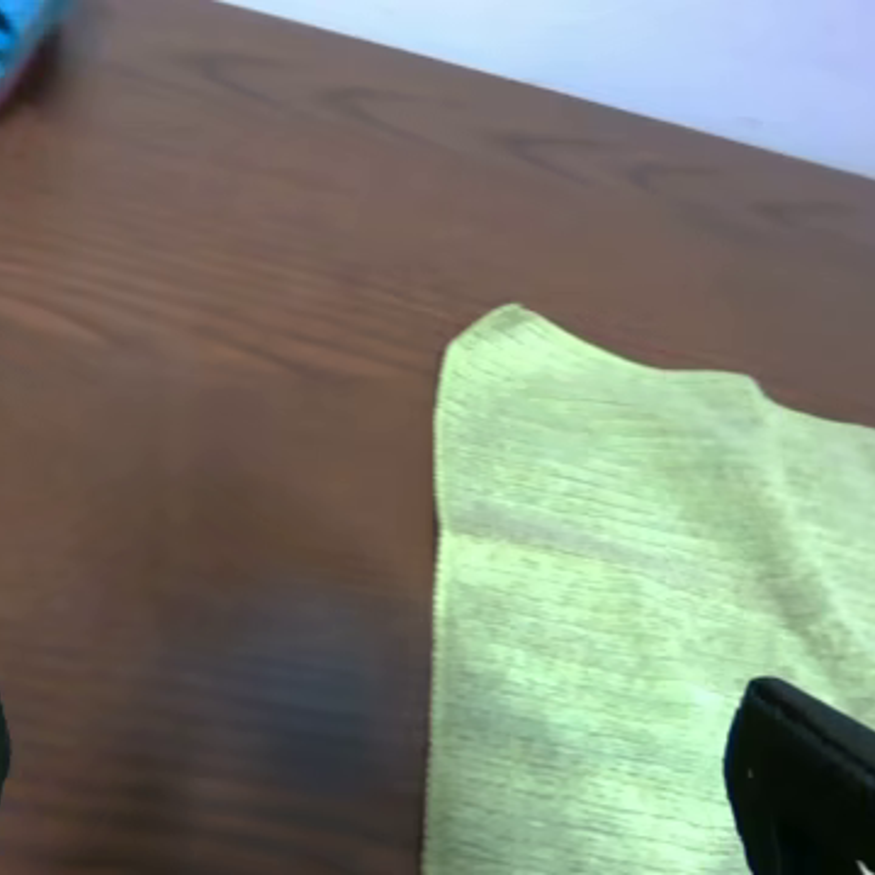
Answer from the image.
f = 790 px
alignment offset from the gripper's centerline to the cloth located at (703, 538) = right by 0.137 m, down by 0.102 m
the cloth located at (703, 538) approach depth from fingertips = 0.195 m
